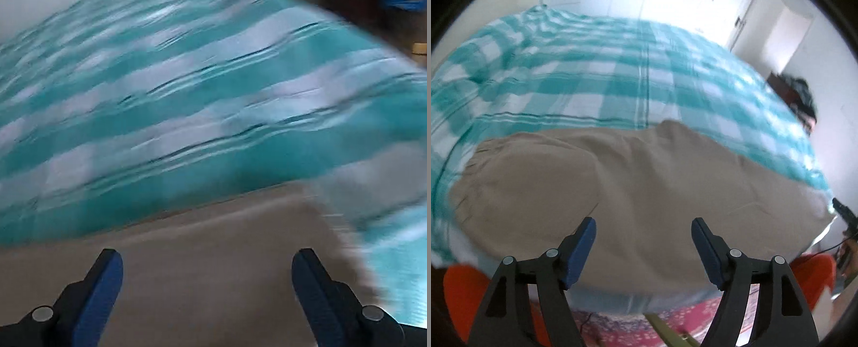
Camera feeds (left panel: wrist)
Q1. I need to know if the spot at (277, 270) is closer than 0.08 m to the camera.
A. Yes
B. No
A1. B

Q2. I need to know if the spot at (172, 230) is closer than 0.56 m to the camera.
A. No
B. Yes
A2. B

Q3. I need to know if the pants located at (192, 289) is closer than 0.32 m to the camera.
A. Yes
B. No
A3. A

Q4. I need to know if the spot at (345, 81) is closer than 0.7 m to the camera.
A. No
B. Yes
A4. B

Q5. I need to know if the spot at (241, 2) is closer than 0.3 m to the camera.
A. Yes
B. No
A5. B

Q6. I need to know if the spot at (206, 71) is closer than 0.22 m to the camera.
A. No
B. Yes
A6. A

